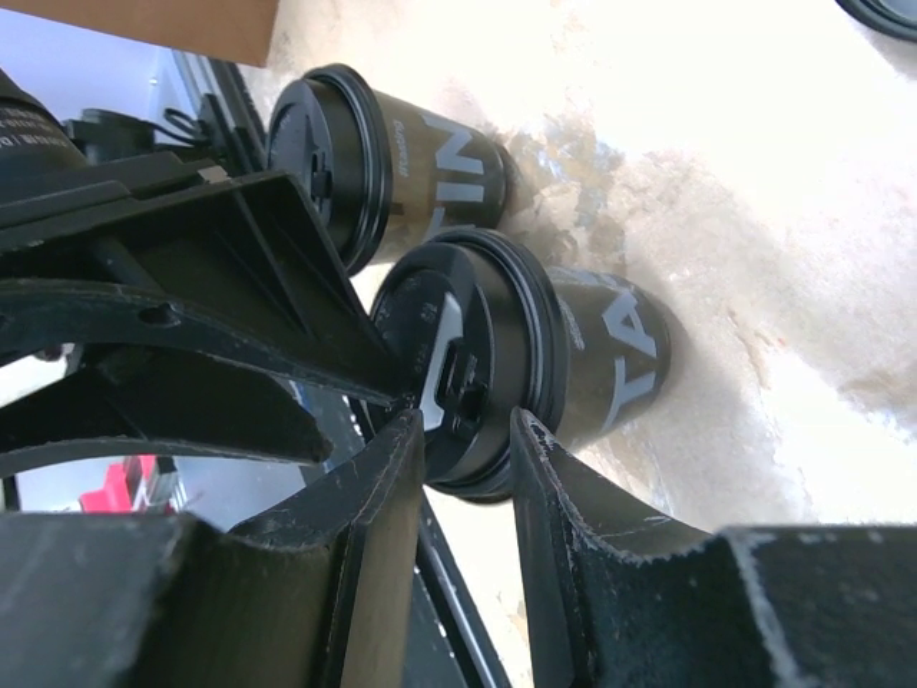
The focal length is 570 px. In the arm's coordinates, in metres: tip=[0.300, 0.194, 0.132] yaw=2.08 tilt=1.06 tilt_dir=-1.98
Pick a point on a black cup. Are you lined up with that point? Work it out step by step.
Black cup: pixel (393, 172)
Spot straight below the gripper: (573, 397)
Offset right in the image ≈ -0.086 m
Offset up in the image ≈ 0.081 m
Image right, in the arm's axes = (cos(yaw), sin(yaw)) = (cos(2.08), sin(2.08)) = (-0.487, 0.873)
Image up, in the arm's axes = (-sin(yaw), cos(yaw)) = (-0.873, -0.487)
Move = offset right × image right + offset up × image up = -0.086 × (-0.487, 0.873) + 0.081 × (-0.873, -0.487) = (-0.029, -0.115) m
New position = tip + move = (0.300, 0.194) + (-0.029, -0.115) = (0.271, 0.079) m
Distance to move = √((-0.029)² + (-0.115)²) = 0.119 m
Lined up (within 0.02 m)? 0.119 ≥ 0.02, so no
